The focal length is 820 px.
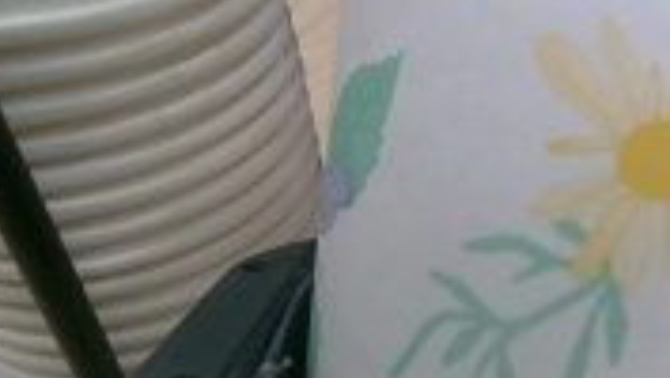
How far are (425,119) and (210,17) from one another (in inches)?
2.96

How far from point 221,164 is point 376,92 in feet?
0.254

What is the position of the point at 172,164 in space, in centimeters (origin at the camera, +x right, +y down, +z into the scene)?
(-2.4, -0.3, 13.3)

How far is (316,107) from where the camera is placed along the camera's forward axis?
0.318 m

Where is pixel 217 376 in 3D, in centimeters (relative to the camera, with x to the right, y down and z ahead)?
(-0.9, 1.5, 6.6)

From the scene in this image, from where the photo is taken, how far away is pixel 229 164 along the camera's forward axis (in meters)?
0.139

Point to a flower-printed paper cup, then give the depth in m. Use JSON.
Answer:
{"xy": [630, 258], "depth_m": 0.052}

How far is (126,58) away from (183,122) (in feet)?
0.044

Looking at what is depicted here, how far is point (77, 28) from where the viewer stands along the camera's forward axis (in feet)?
0.383

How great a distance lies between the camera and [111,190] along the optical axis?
13.1 cm

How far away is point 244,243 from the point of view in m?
0.147

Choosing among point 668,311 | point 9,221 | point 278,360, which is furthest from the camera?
point 9,221

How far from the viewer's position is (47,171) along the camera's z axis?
127 millimetres

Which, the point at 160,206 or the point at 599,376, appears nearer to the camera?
the point at 599,376

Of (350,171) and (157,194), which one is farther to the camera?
(157,194)

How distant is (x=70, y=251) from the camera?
134mm

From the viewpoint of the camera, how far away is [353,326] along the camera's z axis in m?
0.063
